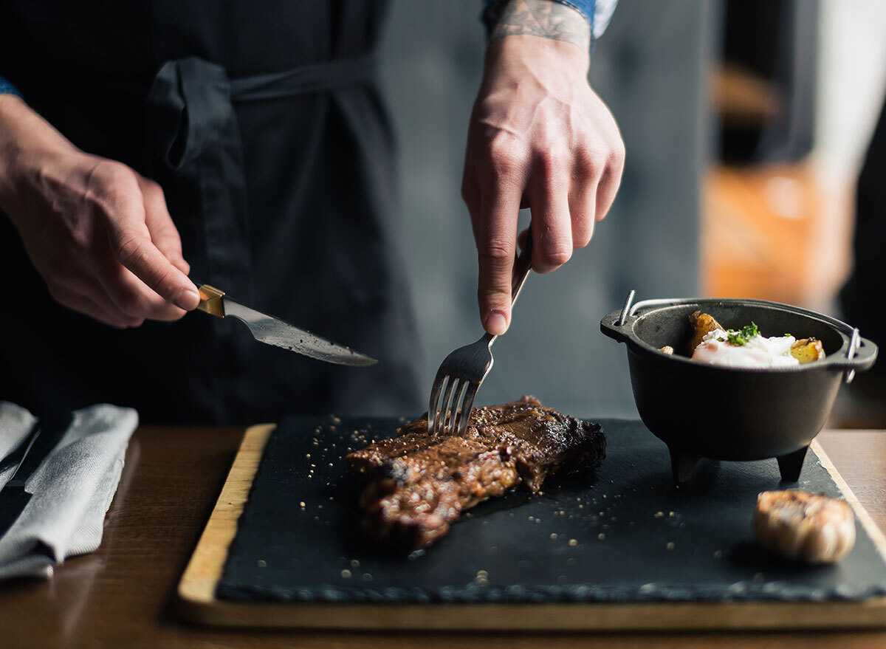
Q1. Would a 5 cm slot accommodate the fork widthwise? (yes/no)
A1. yes

